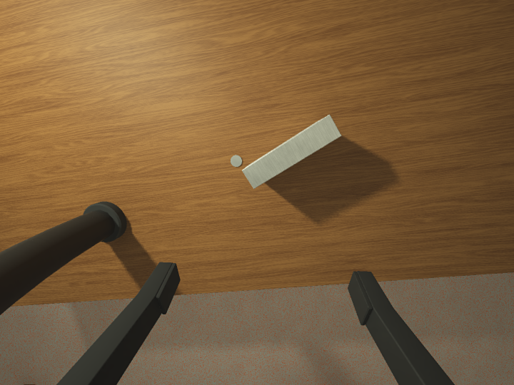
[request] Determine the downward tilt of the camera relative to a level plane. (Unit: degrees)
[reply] 76 deg
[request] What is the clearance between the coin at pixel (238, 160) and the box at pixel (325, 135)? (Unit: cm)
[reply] 1.6 centimetres
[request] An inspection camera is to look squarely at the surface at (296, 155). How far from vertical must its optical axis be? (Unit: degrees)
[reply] 0 deg
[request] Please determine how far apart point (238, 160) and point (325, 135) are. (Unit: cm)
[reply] 18.0 centimetres
